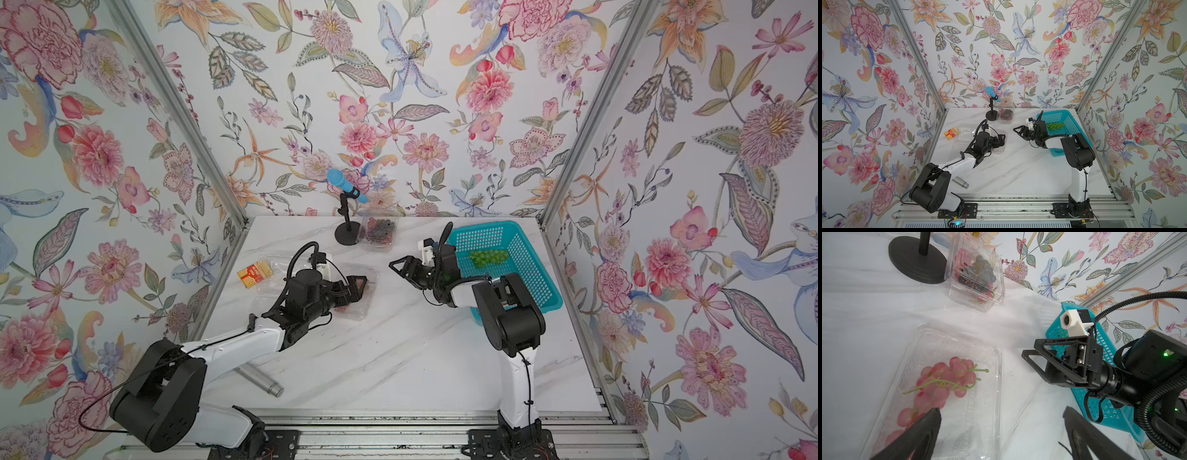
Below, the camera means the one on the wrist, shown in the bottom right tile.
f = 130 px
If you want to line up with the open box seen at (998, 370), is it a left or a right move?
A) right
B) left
B
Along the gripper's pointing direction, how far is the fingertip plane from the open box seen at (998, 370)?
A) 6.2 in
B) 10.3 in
A
